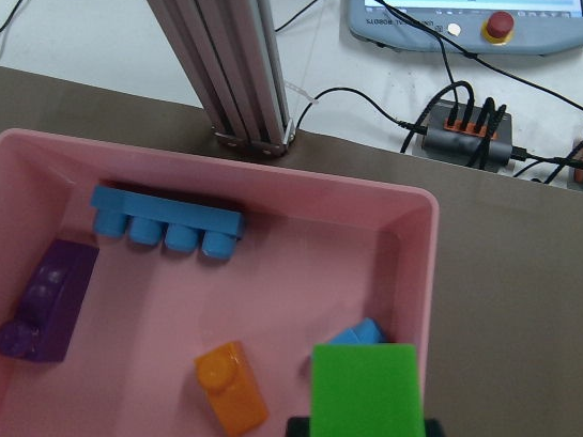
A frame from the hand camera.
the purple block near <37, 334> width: 4.4 centimeters.
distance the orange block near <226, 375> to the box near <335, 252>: 13.3 centimeters.
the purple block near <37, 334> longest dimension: 9.4 centimeters.
